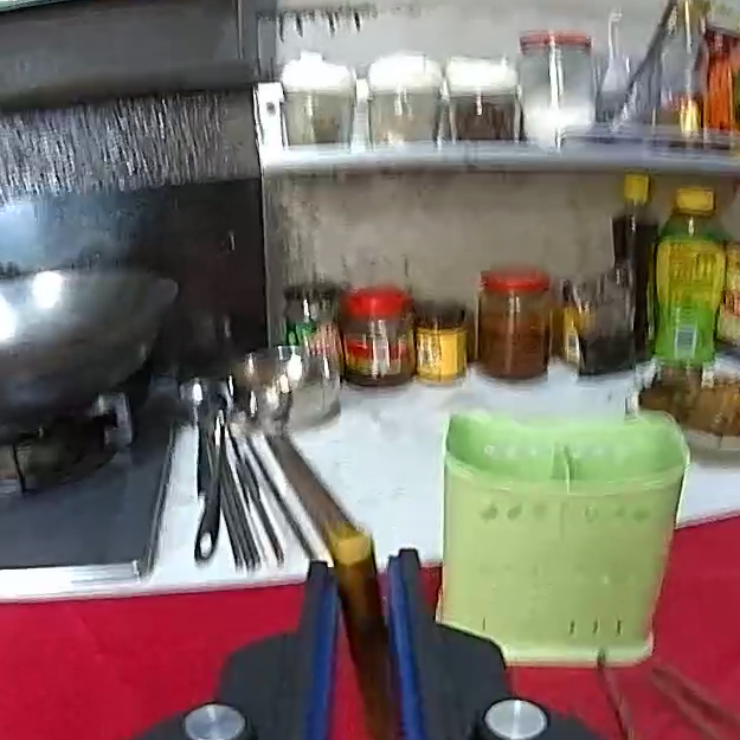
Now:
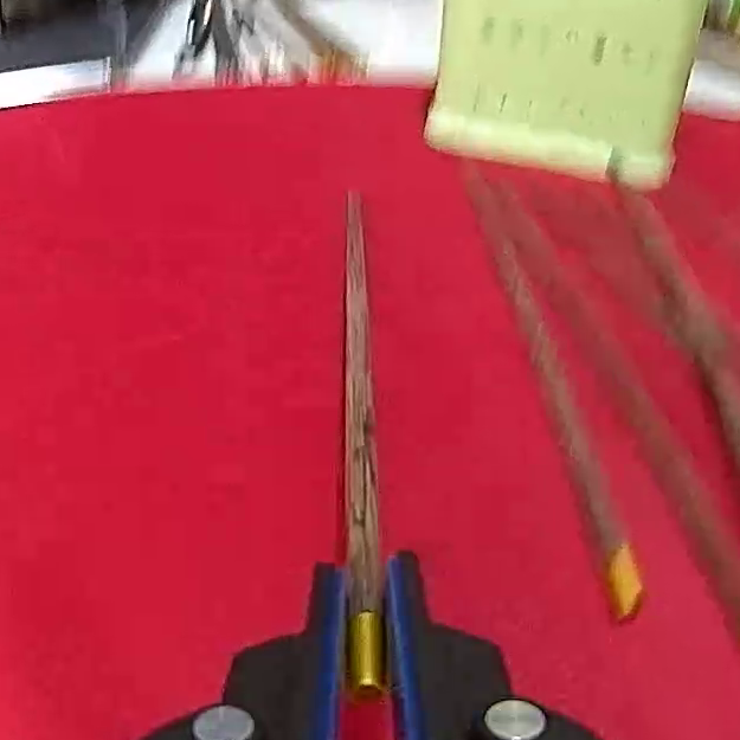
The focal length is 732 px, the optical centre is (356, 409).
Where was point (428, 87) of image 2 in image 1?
[432, 571]
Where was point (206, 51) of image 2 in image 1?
[221, 529]
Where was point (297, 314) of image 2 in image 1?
out of view
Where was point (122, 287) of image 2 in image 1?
out of view
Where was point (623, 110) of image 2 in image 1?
[607, 613]
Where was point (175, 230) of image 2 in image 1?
out of view
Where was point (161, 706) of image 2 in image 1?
out of view
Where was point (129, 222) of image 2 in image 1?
out of view
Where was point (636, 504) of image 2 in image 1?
out of view
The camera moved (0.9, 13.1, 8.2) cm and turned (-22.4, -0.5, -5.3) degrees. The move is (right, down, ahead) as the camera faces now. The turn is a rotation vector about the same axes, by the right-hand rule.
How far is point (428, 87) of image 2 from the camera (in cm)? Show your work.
Same point in image 1: (432, 571)
Lens distortion: too large to triangulate
Depth by eye: about 44.0 cm
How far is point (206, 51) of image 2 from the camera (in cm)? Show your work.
Same point in image 1: (221, 529)
Lens distortion: too large to triangulate
Depth by eye: about 49.5 cm
